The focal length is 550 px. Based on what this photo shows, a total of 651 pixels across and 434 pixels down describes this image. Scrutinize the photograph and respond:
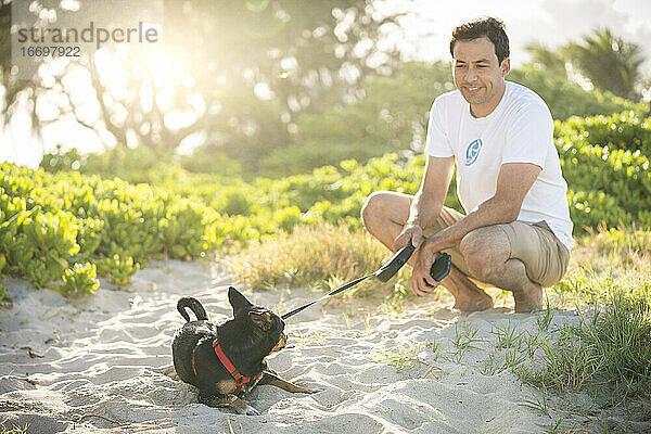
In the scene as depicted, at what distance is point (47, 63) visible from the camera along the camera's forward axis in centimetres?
1590

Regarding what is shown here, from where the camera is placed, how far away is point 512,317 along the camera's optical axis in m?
3.69

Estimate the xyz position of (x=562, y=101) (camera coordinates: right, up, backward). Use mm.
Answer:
(5414, 2639, -12648)

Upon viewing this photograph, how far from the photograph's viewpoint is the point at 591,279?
4.34 metres

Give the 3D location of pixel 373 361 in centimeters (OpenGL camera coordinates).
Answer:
(29, -86, -330)

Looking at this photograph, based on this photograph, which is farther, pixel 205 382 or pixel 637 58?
pixel 637 58

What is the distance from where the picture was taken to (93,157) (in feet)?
38.1

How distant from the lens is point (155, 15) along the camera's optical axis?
16.1 m

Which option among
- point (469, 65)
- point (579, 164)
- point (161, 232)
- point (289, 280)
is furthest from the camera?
point (579, 164)

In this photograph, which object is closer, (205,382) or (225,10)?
(205,382)

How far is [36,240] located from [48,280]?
1.17ft

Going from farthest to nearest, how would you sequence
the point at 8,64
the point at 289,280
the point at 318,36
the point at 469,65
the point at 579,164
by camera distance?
the point at 318,36 → the point at 8,64 → the point at 579,164 → the point at 289,280 → the point at 469,65

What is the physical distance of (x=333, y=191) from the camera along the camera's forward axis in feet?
28.7

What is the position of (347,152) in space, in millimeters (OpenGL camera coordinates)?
(545, 1581, -13562)

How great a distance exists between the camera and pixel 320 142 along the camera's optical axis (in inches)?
588

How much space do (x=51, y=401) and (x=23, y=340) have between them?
1292mm

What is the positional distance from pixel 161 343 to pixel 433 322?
1.93 m

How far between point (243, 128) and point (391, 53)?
6.09 m

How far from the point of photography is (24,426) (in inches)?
103

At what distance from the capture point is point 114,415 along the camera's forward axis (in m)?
2.77

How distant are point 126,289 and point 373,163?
462cm

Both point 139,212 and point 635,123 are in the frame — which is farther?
point 635,123

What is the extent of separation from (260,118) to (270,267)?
13.0 metres
